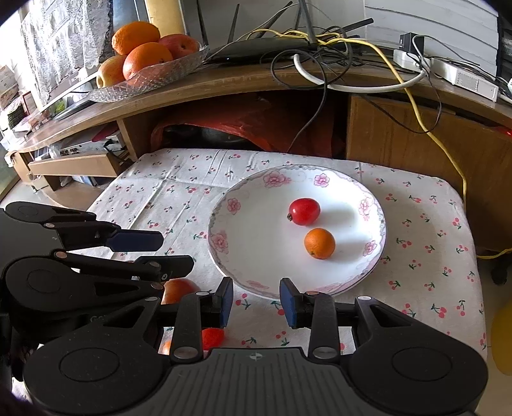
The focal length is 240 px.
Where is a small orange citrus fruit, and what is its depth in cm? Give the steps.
Location: (319, 242)
Edges: (308, 232), (331, 254)
Span in pixels = sqrt((331 - 308)^2 + (254 - 232)^2) = 32 px
Physical span ≈ 3.0 cm
Distance from the camera = focal length * physical span / span in pixels = 240 * 3.0 / 32 = 22.5 cm
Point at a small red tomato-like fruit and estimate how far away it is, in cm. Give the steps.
Location: (304, 210)
Edges: (289, 207), (319, 215)
Span in pixels = sqrt((319 - 289)^2 + (215 - 207)^2) = 31 px
Physical span ≈ 3.3 cm
Distance from the camera = focal length * physical span / span in pixels = 240 * 3.3 / 31 = 25.5 cm
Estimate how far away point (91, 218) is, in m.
0.161
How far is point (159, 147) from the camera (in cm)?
45.0
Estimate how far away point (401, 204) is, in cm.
26.0
